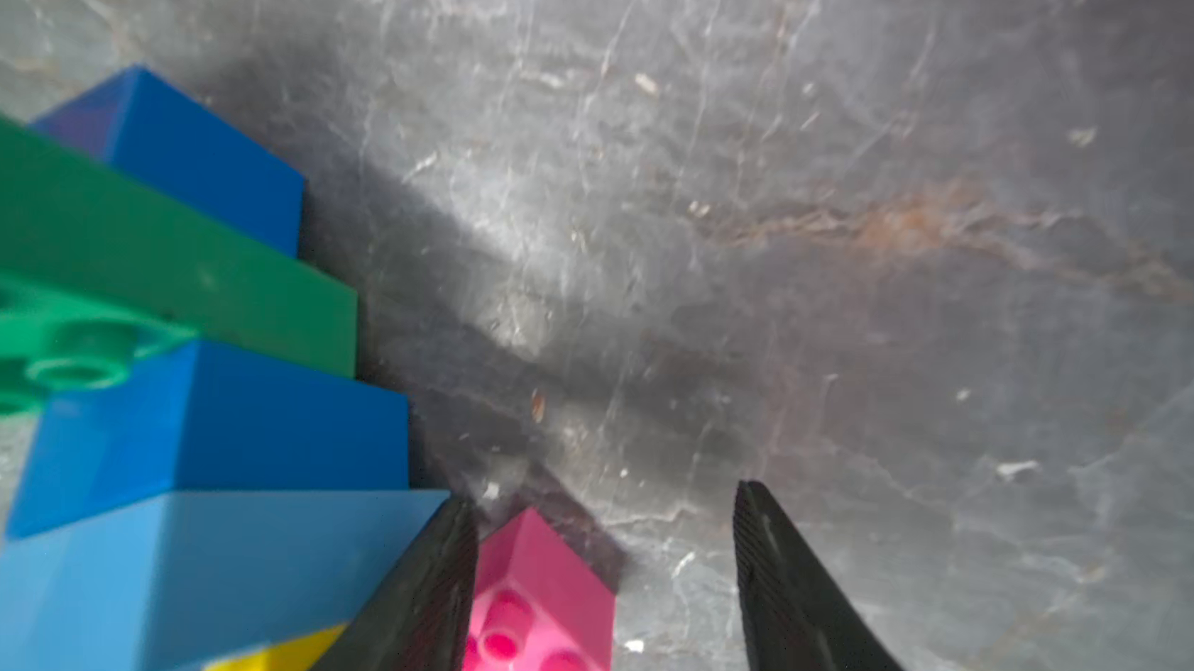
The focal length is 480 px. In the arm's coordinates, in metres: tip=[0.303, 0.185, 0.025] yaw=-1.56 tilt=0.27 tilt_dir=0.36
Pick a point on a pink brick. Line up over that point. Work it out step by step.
Pink brick: at (541, 627)
Spot straight below the gripper: (603, 484)
Error right in the image ~ -0.011 m
Error up in the image ~ -0.019 m
Image right, in the arm's axes = (cos(yaw), sin(yaw)) = (cos(-1.56), sin(-1.56)) = (0.011, -1.000)
Image up, in the arm's axes = (-sin(yaw), cos(yaw)) = (1.000, 0.011)
Move = error right * image right + error up * image up = -0.011 * (0.011, -1.000) + (-0.019) * (1.000, 0.011) = (-0.019, 0.011) m
Goal = tip + move = (0.303, 0.185) + (-0.019, 0.011) = (0.284, 0.196) m
Distance to move = sqrt((-0.019)**2 + 0.011**2) = 0.022 m
Lined up to begin with (within 0.02 m)? 0.022 >= 0.02, so no
